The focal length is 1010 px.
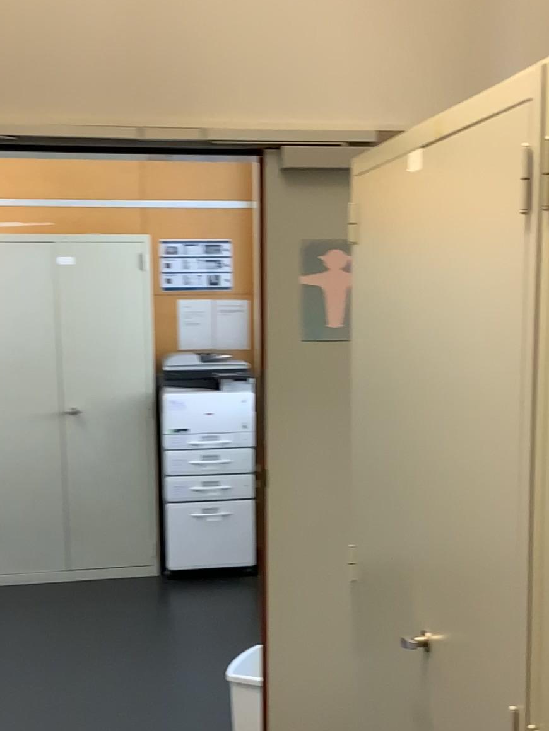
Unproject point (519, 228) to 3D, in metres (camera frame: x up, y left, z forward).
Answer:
(0.19, -0.33, 1.40)

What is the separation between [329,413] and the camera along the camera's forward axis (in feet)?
10.0

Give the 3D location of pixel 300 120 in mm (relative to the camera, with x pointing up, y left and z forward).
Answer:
(709, -77, 2986)

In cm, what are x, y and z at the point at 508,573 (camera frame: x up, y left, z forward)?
(-30, -34, 145)

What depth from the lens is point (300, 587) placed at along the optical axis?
3.09m

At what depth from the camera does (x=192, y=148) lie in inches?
114

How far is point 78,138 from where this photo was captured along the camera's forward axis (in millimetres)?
2836

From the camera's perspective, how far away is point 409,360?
1.91 metres

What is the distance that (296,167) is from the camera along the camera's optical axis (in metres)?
2.98

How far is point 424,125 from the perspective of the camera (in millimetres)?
1803

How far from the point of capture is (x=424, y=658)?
1.85 m

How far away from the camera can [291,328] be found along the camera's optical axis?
9.94 ft

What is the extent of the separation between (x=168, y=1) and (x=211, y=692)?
2549mm

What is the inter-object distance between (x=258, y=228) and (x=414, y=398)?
50.8 inches
